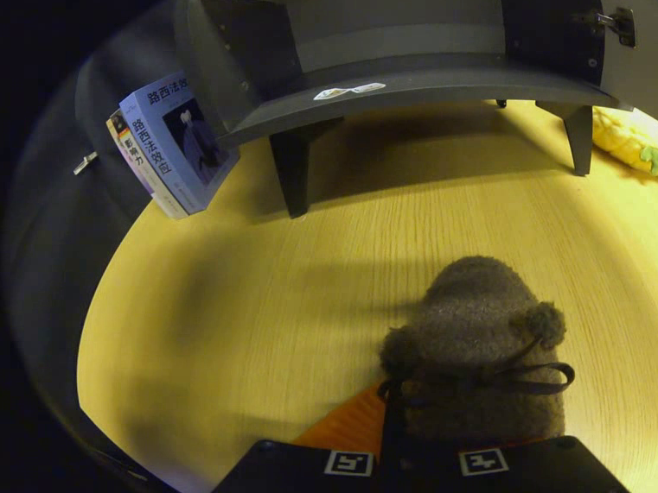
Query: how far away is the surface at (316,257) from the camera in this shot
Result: The depth is 9.6 in.
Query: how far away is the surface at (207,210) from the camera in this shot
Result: The depth is 14.8 in.
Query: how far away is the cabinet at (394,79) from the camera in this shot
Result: The depth is 7.8 in.
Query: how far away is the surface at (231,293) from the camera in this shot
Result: The depth is 9.8 in.
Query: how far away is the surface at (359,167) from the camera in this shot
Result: The depth is 12.5 in.
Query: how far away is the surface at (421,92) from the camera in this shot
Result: The depth is 6.4 in.
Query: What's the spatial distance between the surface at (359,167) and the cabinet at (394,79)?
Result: My estimate is 5.3 in.
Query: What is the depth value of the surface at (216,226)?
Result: About 13.2 in.
